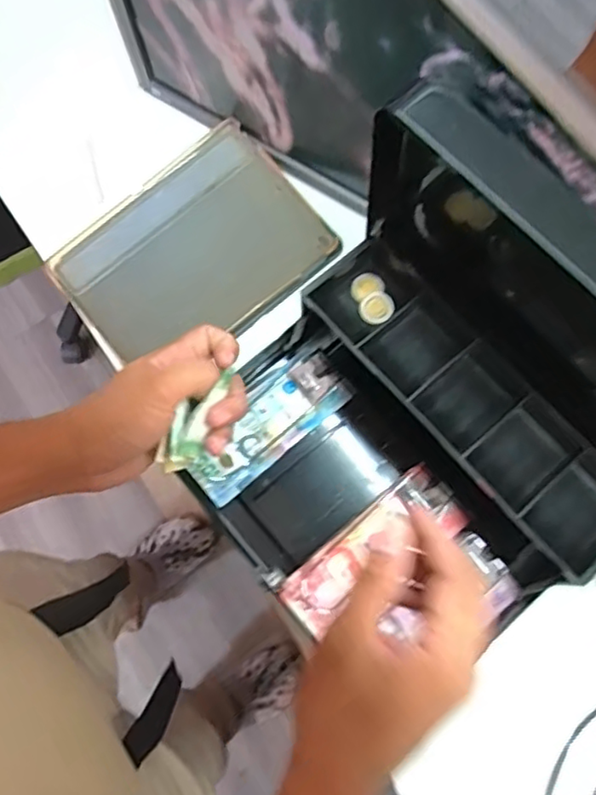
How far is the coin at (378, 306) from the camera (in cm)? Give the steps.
Opposite edges: (358, 308), (395, 308)
True span ~ 3.1 cm
Span in pixels = 395 - 358 = 37 px
Focal length ~ 630 px
Depth = focal length * true span / span in pixels = 630 * 3.1 / 37 = 52.8 cm
